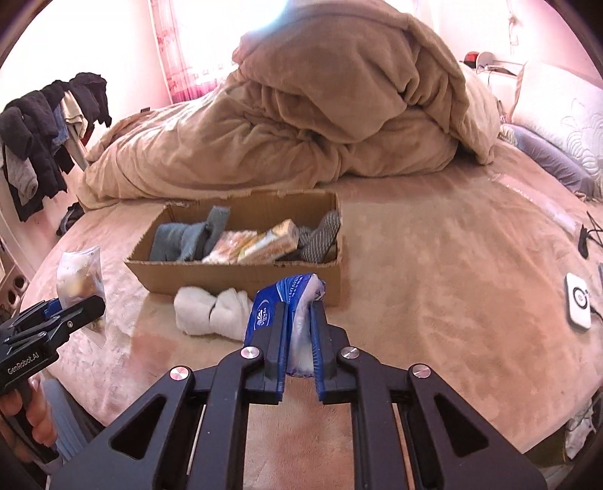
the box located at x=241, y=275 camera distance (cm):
20.8
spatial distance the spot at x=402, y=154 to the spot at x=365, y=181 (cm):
9.7
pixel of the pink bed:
x=452, y=245
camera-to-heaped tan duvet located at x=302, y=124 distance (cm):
36.8
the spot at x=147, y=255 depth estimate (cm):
26.8
